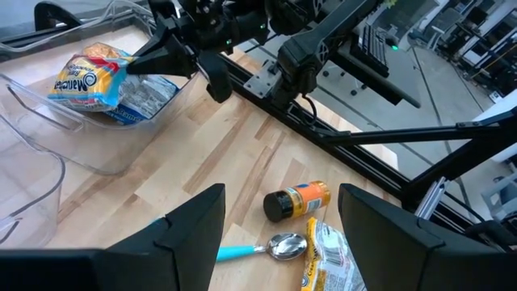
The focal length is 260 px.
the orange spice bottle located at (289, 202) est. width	4.4 cm
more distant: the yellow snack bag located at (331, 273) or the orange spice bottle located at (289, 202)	the orange spice bottle
